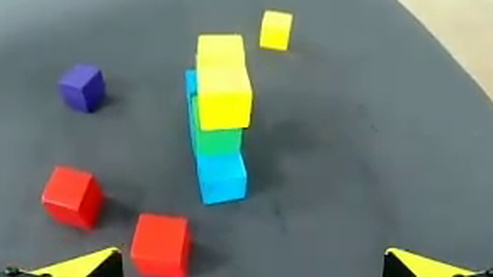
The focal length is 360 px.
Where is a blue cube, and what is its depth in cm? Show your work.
Position in the image: (223, 174)
Opposite edges: (219, 154), (224, 200)
Size in the image = √((224 - 219)² + (200 - 154)²) = 46 px
Actual size ≈ 3.3 cm
Depth = focal length × actual size / size in the image = 360 × 3.3 / 46 = 25.8 cm
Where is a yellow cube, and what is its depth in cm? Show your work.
Position in the image: (223, 82)
Opposite edges: (225, 67), (225, 128)
Size in the image = 128 - 67 = 61 px
Actual size ≈ 3.7 cm
Depth = focal length × actual size / size in the image = 360 × 3.7 / 61 = 21.8 cm
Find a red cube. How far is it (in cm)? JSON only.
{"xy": [158, 250], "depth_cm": 19.2}
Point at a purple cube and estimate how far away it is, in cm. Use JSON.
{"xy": [82, 82], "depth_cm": 28.4}
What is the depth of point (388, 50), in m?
0.419
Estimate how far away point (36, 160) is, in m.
0.257
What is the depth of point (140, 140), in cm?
28.5
